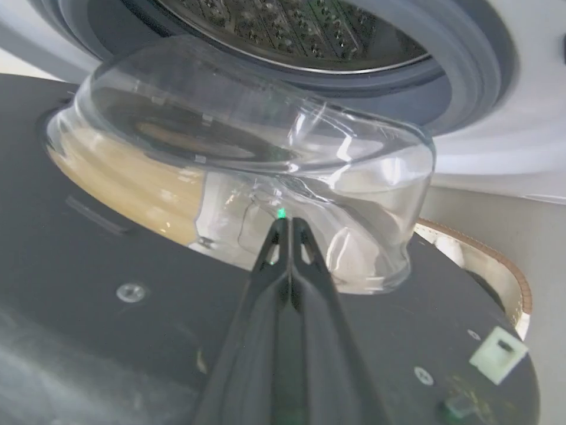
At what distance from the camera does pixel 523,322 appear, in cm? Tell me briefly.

Seen from the camera, pixel 523,322 lies at a depth of 35.5 cm.

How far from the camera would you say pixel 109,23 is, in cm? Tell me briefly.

Seen from the camera, pixel 109,23 lies at a depth of 25.8 cm.

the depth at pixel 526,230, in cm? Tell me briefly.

Pixel 526,230 appears at a camera distance of 48.2 cm.

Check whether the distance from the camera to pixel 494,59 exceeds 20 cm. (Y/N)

N

